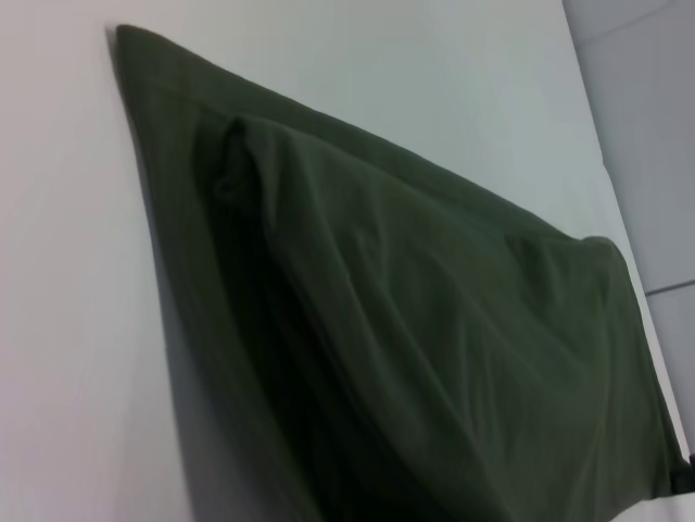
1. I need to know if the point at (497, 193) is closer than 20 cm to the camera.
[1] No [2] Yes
1
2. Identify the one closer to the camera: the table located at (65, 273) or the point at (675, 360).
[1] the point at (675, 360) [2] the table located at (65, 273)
2
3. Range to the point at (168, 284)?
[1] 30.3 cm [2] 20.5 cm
2
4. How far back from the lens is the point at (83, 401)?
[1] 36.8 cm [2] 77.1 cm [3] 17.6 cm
3
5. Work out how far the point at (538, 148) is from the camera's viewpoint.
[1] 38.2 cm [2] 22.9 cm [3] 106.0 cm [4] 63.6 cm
4
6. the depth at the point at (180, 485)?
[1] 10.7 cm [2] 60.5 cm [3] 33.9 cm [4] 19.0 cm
4
